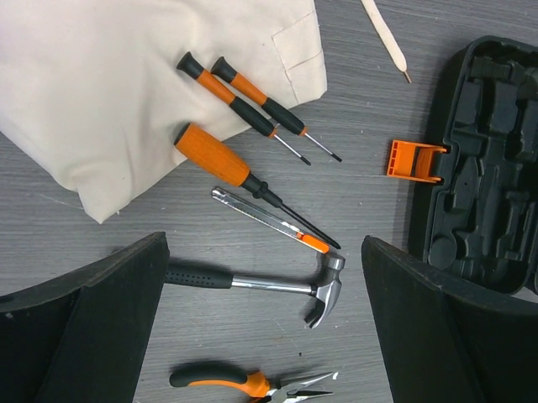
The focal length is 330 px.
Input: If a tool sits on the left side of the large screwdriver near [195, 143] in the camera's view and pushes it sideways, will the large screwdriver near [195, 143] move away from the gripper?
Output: no
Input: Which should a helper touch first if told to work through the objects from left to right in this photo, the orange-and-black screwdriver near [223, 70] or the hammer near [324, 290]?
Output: the orange-and-black screwdriver
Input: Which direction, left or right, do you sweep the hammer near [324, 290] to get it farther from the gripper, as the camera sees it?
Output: right
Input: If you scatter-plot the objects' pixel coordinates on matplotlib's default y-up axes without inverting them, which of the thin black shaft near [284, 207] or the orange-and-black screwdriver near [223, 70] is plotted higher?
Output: the thin black shaft
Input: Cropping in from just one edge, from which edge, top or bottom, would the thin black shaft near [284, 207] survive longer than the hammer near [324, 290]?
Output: bottom
